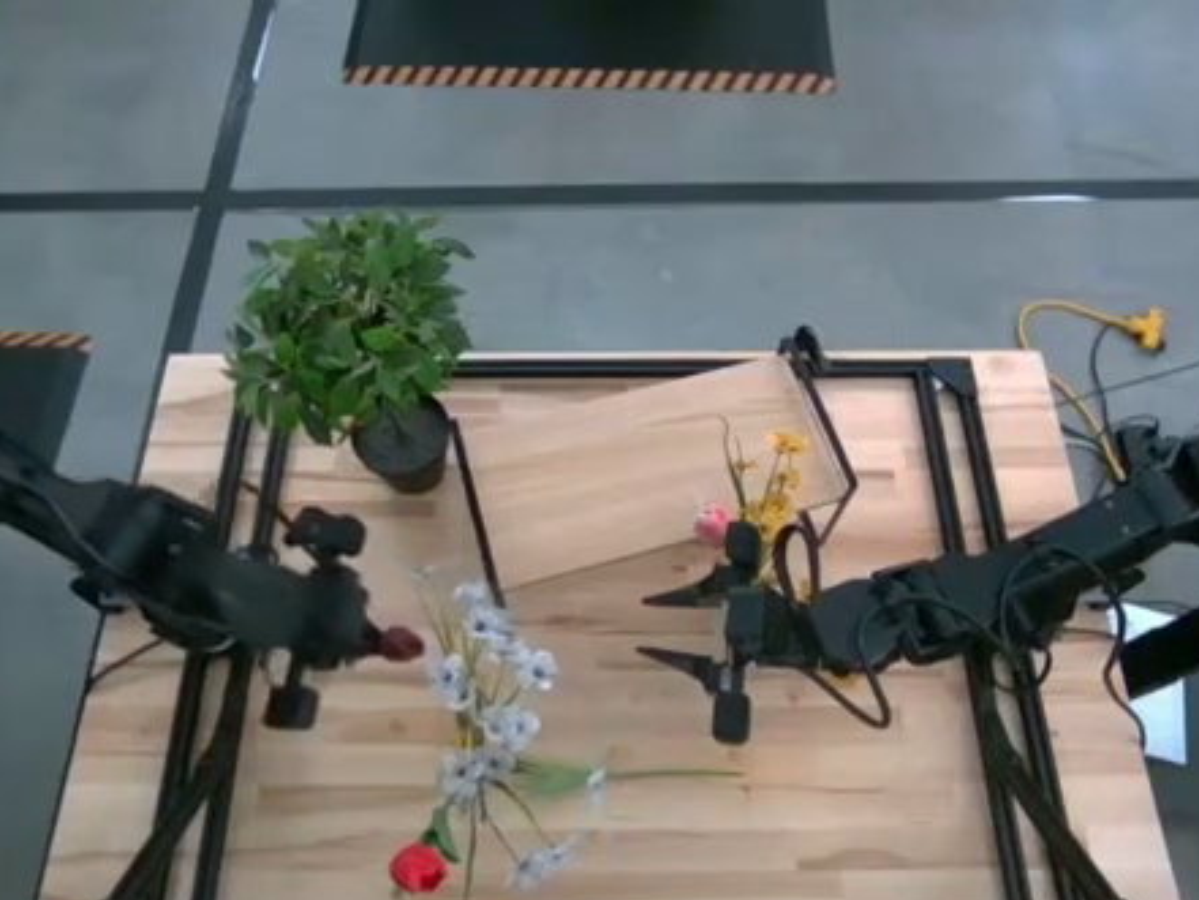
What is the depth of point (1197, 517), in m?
0.652
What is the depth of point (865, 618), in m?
0.637
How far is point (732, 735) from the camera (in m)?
0.700
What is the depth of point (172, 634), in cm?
89.7
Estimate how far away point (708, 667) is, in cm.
72.2
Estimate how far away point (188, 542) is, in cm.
63.0
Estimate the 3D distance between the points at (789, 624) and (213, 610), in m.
0.444
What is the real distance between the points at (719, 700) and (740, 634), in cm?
6.8
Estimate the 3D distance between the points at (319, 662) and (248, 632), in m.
0.126
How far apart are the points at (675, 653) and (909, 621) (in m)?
0.193
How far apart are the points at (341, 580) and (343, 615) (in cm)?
2.8
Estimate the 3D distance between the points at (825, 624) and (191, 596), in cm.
46.2
